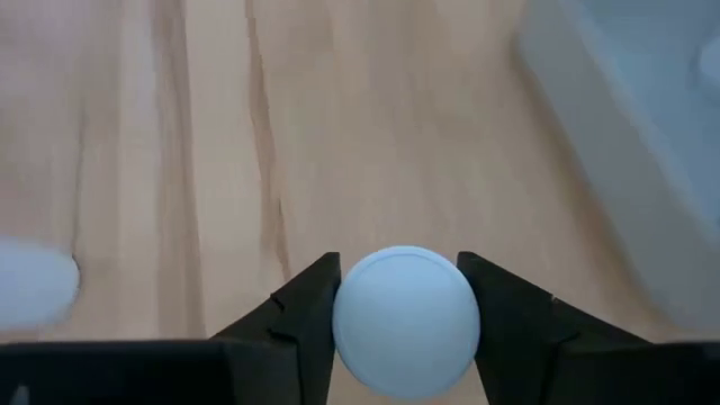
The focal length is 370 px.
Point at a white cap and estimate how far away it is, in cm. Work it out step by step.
Location: (406, 314)
Edges: (333, 322), (479, 322)
Size in pixels = 479 - 333 = 146 px
Physical size ~ 3.4 cm
Distance = focal length * physical size / size in pixels = 370 * 3.4 / 146 = 8.6 cm
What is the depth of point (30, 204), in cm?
20.9
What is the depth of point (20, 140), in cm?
22.4
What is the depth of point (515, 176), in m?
0.182
